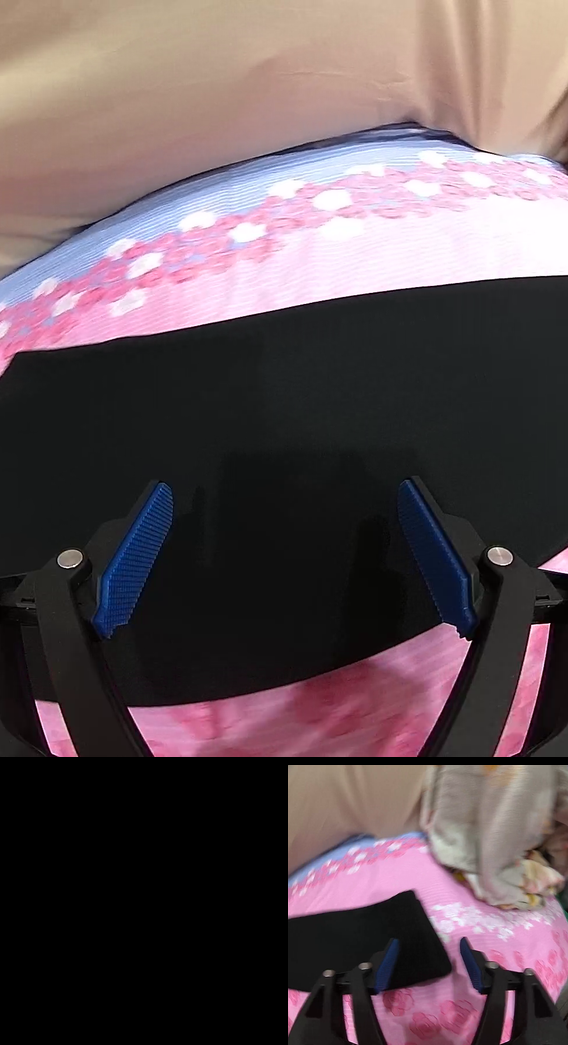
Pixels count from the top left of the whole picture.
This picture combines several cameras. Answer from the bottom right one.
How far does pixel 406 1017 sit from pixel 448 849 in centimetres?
28.6

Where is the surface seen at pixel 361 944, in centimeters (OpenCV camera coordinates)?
(-8.8, 5.2, 15.6)

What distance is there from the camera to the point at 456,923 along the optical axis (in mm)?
181

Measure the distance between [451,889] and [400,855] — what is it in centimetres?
15.7

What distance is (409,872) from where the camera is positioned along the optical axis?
0.259 m

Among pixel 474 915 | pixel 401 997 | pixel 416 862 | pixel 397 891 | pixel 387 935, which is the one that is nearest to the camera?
pixel 401 997

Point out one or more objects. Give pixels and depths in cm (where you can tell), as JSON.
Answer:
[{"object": "pants", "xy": [342, 933], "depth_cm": 16.6}, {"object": "bare sheet", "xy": [493, 958]}, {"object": "crumpled grey flowered blanket", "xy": [493, 840], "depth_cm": 17.8}]

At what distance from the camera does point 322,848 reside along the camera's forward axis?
332mm

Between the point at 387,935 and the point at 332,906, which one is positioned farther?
the point at 332,906

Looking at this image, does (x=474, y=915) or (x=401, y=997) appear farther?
(x=474, y=915)

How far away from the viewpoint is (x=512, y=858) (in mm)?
184

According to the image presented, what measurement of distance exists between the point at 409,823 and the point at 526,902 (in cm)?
37.7

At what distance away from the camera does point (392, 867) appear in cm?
27.2

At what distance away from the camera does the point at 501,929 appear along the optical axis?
0.177 metres

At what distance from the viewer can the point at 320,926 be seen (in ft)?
0.563

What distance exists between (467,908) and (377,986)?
6.72 inches

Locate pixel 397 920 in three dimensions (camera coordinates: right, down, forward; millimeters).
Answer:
(-41, 21, 175)

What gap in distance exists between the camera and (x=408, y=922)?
171 millimetres
